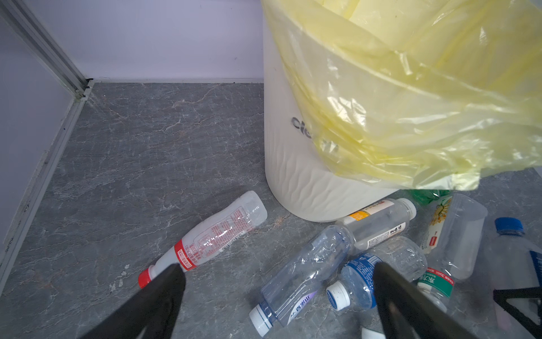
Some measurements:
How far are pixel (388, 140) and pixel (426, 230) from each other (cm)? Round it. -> About 38 centimeters, straight-line.
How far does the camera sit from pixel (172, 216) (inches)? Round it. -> Approximately 14 inches.
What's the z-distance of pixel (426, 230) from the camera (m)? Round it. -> Around 0.38 meters.
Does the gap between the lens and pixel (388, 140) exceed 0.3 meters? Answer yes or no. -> No
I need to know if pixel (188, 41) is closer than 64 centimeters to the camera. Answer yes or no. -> Yes
